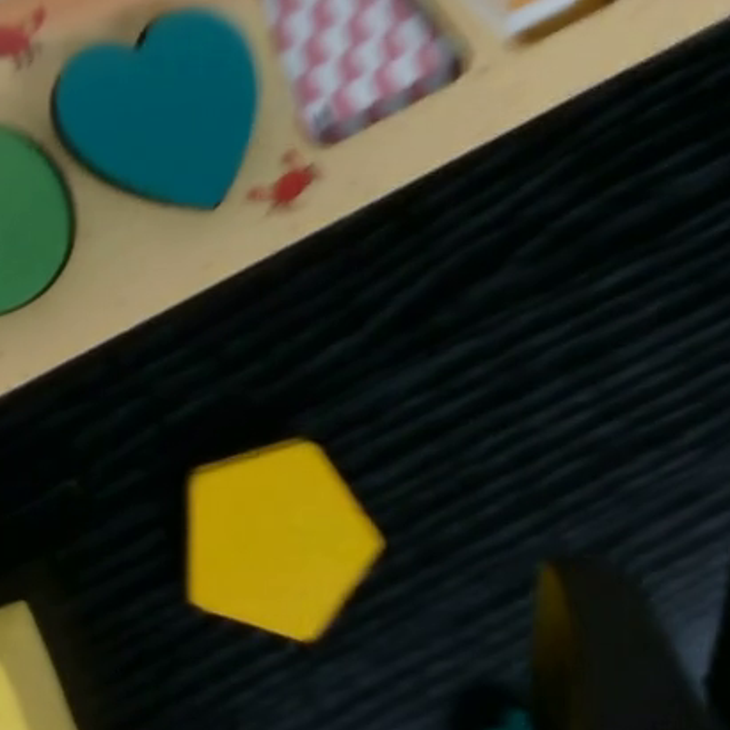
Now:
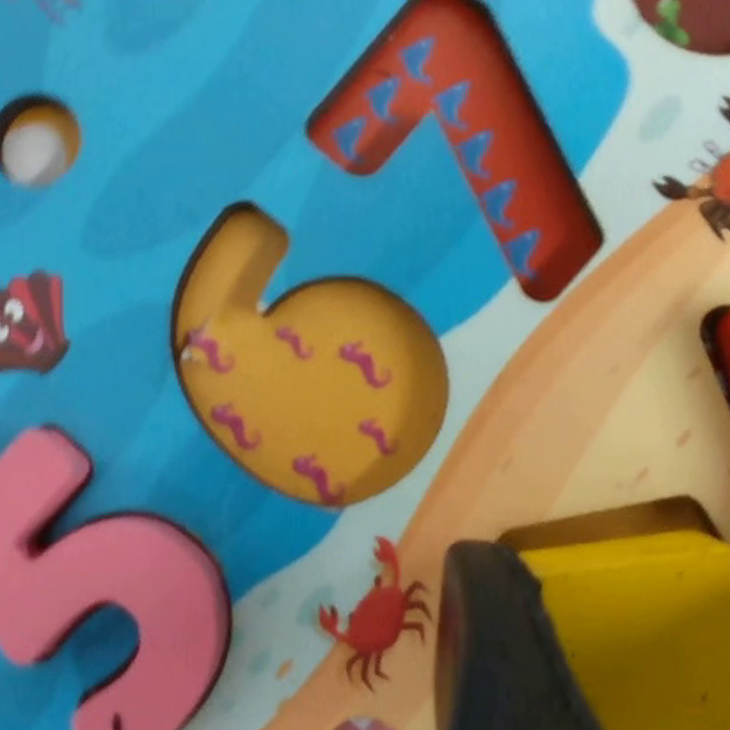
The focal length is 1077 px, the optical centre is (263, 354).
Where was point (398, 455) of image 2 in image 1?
out of view
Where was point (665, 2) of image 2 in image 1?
out of view
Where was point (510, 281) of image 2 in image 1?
out of view
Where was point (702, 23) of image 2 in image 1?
out of view
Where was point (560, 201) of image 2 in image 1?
out of view
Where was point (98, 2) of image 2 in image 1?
out of view
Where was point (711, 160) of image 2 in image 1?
out of view
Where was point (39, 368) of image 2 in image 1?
out of view
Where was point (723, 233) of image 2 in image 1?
out of view
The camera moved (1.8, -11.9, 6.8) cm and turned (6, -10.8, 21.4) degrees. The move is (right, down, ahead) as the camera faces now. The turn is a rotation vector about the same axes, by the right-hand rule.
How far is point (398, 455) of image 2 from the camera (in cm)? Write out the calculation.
Match in image 1: out of view, so can't triangulate
Depth: about 13.4 cm
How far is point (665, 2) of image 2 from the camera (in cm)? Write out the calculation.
Match in image 1: out of view, so can't triangulate
Depth: about 13.5 cm
